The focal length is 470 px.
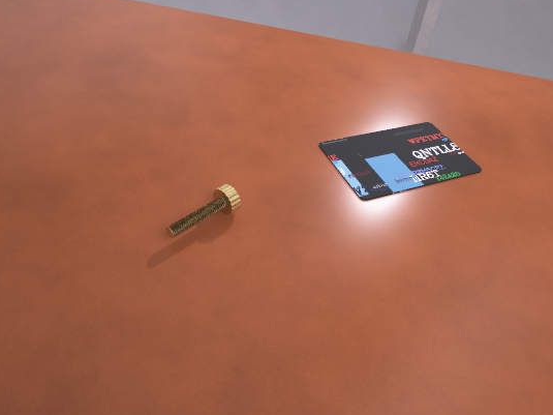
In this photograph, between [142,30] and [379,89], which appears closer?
[379,89]

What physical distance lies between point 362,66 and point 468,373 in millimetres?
253

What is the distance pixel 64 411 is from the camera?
163mm

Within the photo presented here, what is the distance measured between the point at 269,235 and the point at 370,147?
0.10m

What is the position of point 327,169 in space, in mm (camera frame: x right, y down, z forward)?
(29, -22, 273)

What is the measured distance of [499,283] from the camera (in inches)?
8.79

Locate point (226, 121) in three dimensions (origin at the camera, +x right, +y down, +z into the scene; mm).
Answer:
(-31, -54, 298)

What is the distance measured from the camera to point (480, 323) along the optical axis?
20.6cm

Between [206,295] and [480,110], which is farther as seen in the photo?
[480,110]

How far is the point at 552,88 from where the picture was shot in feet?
1.23

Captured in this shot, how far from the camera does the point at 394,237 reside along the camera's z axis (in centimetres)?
23.8

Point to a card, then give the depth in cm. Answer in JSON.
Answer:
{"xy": [397, 159], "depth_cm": 28.4}

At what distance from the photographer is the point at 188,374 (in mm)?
177

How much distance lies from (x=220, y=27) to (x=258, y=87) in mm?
99

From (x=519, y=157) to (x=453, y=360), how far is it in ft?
0.54

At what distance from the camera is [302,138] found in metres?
0.29

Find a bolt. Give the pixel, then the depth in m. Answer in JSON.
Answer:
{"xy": [221, 203], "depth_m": 0.232}

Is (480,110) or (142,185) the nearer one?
(142,185)

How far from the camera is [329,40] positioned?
0.40 meters
